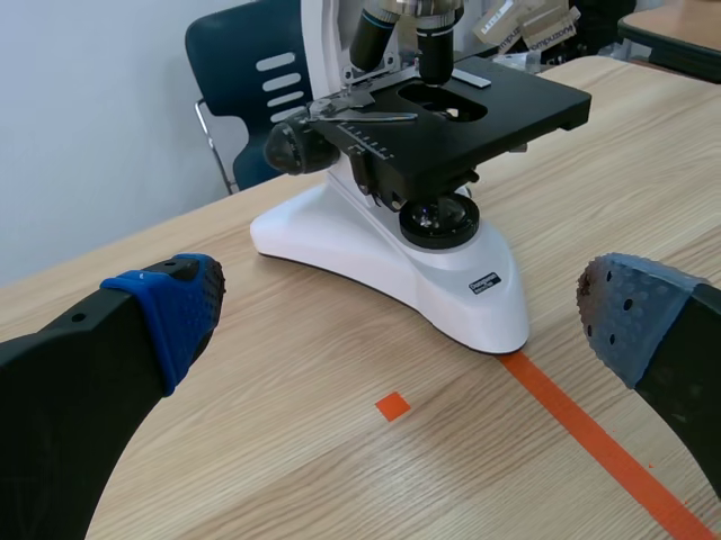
Please report the distance between the lens and the spot at 570,262. -> approx. 414 millimetres
Please report the distance between the lens and the spot at 379,185. -> approx. 274 millimetres
Please report the distance between the lens and the spot at 377,349. -> approx. 375 millimetres
Please report the distance between the lens and the spot at 178,467. -> approx. 324 millimetres
Please report the distance between the lens and the spot at 355,91. -> approx. 319 millimetres
Please report the distance between the lens and the spot at 531,461. -> approx. 290 millimetres
What's the camera depth reading for the spot at 515,523? -> approx. 265 millimetres
